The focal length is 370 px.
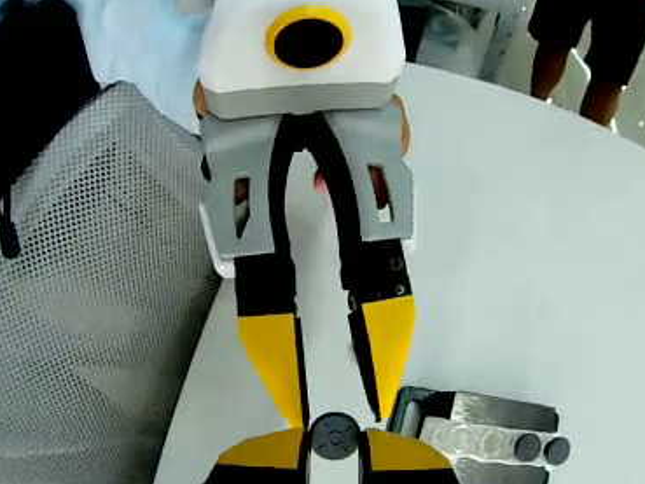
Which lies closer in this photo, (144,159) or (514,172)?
(144,159)

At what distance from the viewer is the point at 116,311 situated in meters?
0.27

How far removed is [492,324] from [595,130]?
339mm

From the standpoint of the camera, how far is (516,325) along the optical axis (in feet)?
0.88

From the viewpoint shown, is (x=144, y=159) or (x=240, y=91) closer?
(x=240, y=91)

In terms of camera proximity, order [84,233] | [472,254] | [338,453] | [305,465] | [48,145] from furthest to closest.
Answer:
[472,254] > [84,233] > [48,145] > [338,453] > [305,465]

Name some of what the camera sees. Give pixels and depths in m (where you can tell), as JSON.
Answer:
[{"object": "stopper", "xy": [331, 435], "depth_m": 0.112}, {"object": "grey mesh chair", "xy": [51, 327]}]

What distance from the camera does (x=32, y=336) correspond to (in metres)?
0.20

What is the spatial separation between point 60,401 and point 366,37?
32.2cm

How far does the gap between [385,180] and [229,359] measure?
187 mm

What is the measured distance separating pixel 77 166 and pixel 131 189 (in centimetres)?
5.0

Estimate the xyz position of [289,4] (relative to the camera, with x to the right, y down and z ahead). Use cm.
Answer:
(-1.0, -7.0, 9.2)

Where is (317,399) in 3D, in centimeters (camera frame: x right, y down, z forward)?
(-0.4, 11.2, 24.7)

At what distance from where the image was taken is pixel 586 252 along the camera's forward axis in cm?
29.9

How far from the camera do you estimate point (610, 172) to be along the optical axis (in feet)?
1.14

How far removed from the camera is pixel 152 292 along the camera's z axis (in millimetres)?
288

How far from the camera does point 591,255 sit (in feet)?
0.97

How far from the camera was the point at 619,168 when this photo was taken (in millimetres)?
352
